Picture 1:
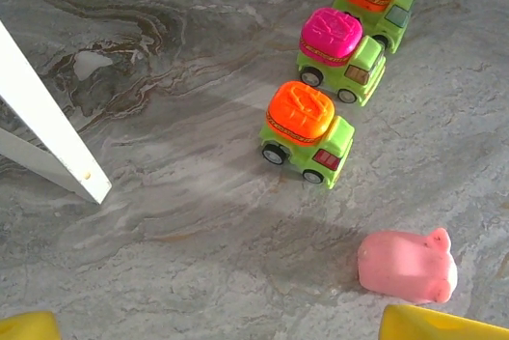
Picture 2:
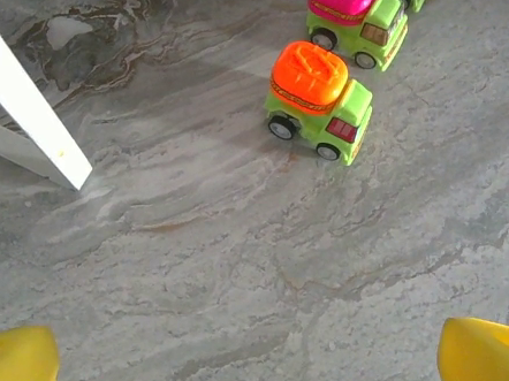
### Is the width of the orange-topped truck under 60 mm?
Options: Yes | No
Yes

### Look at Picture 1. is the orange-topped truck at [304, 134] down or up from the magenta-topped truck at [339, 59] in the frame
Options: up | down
down

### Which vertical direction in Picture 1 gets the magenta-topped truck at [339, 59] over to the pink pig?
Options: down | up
down

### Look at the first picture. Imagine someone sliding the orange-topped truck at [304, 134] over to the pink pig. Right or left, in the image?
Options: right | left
right

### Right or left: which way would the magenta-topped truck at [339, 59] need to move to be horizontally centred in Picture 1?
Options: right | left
left

